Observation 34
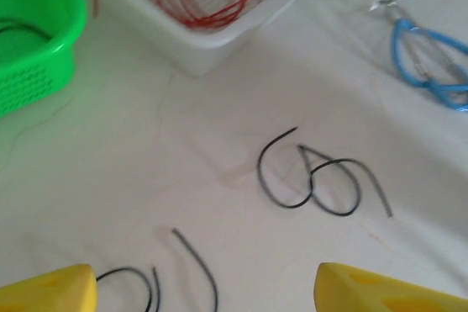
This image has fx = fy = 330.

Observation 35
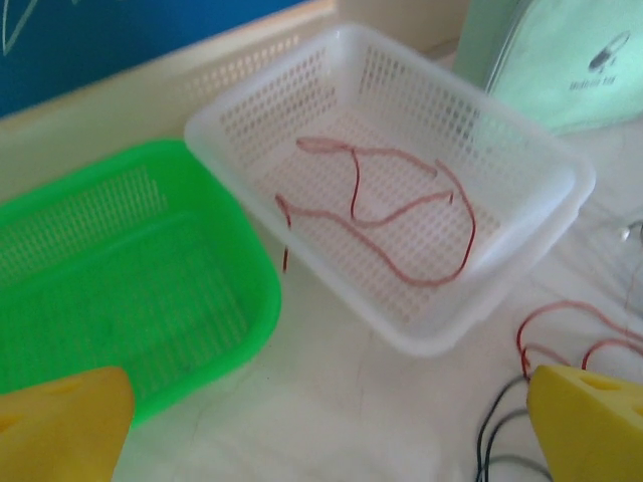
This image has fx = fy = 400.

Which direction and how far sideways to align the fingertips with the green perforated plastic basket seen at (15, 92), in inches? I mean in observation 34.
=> Measured left/right from the fingertips, the green perforated plastic basket seen at (15, 92) sits 7.4 in to the left.
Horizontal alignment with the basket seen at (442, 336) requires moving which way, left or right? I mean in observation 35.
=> Relative to my fingers, the basket seen at (442, 336) is on my right.
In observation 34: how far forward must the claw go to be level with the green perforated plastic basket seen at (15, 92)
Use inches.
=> Ignoring sideways offset, the green perforated plastic basket seen at (15, 92) is ahead of the fingertips along the gripper's pointing direction by 10.0 in.
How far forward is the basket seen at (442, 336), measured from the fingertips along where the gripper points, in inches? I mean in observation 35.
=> Measured along the approach axis, the fingertips are short of the basket seen at (442, 336) by 6.7 in.
